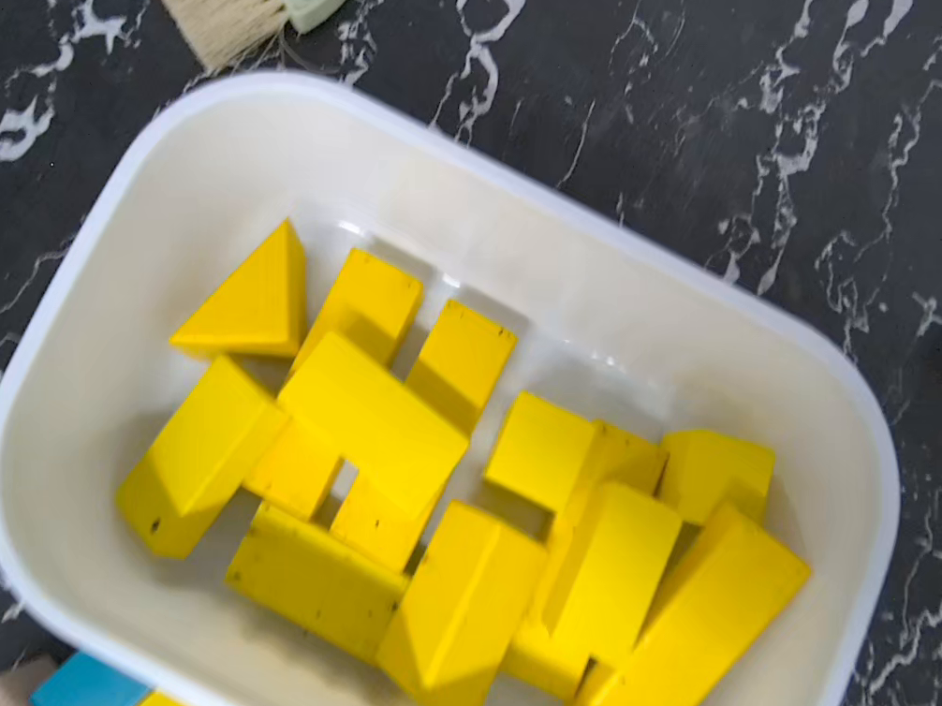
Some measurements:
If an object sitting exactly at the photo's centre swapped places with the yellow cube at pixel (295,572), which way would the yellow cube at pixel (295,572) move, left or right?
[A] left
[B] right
[B] right
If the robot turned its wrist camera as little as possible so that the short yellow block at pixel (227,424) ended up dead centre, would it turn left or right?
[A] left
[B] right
[A] left
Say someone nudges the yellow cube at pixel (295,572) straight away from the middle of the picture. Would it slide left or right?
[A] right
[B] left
[B] left
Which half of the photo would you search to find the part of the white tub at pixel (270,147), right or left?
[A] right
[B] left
[B] left
